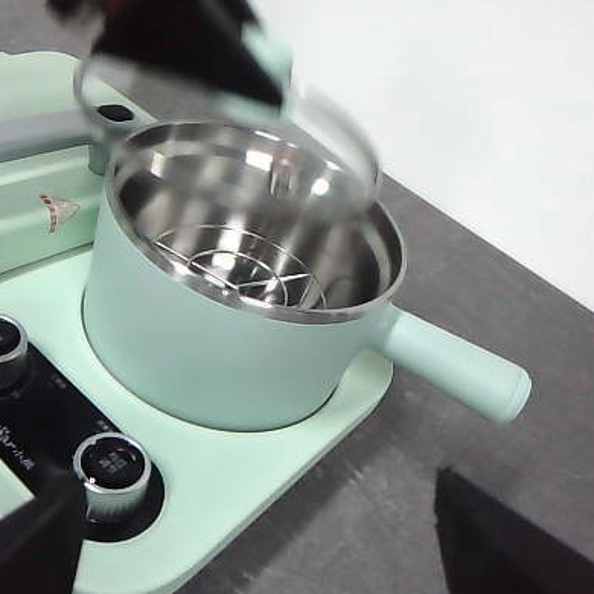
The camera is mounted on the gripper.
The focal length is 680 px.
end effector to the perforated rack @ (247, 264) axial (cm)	28.3
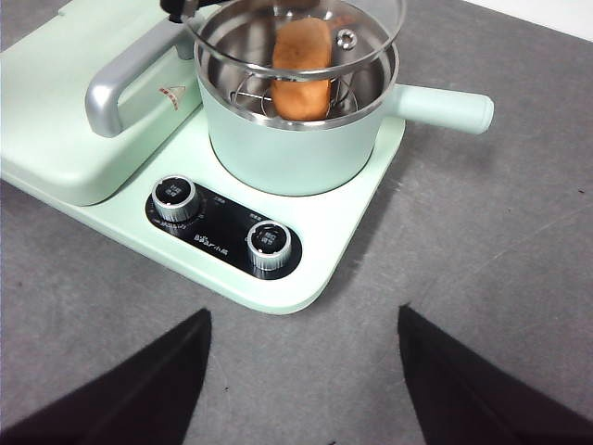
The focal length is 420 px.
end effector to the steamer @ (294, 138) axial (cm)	19.2
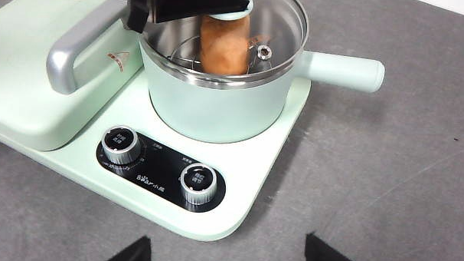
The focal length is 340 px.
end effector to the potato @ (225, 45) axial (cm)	23.2
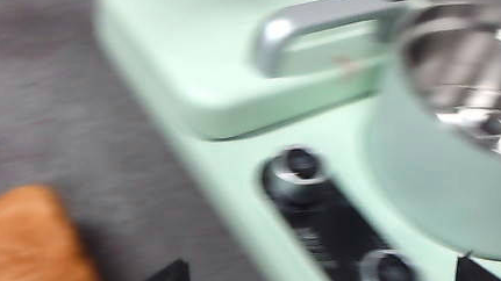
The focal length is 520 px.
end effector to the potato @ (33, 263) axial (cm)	13.0
